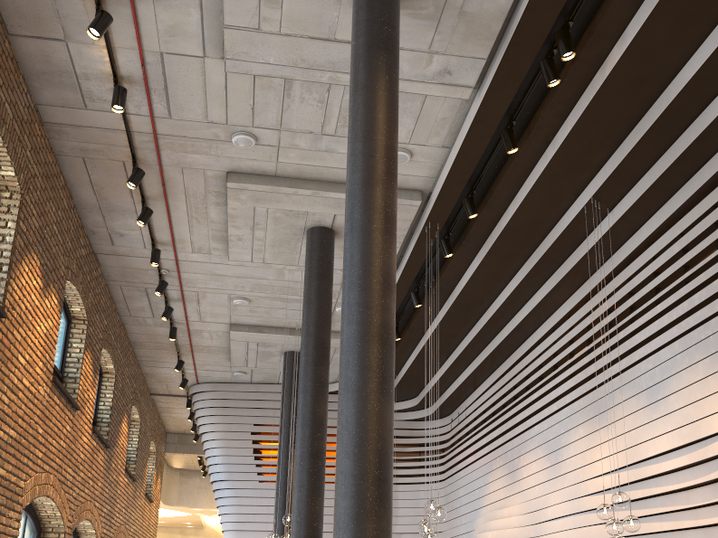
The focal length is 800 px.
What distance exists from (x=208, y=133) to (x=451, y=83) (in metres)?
2.74

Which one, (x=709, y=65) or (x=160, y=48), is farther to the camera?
(x=160, y=48)

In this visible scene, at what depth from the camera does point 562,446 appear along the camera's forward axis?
10.4m

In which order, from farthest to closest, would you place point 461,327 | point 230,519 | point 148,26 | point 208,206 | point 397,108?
point 230,519
point 461,327
point 208,206
point 148,26
point 397,108

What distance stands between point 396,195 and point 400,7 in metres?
1.90

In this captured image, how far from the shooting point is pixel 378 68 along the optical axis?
610 cm

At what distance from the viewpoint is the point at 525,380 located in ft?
40.9

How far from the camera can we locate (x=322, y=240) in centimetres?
1038

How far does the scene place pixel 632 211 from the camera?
28.3ft

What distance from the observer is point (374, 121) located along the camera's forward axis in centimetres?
591

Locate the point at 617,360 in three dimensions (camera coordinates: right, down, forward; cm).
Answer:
(301, 107, 927)

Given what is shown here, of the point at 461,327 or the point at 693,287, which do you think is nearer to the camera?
the point at 693,287

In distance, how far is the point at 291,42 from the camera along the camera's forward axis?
7253 mm

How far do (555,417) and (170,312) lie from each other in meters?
6.47

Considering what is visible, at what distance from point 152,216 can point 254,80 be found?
3373 mm

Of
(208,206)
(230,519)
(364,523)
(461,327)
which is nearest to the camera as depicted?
(364,523)

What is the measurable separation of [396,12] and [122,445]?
11.6 m

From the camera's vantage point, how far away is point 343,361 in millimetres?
5264

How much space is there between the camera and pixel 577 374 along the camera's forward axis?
10212 mm

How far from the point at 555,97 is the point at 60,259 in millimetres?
6016

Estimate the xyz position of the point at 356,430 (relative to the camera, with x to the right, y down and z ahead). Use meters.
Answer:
(-0.02, 1.03, 5.00)

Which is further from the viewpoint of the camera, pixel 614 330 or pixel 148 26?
pixel 614 330

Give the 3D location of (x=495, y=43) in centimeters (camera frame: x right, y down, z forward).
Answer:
(122, -200, 740)
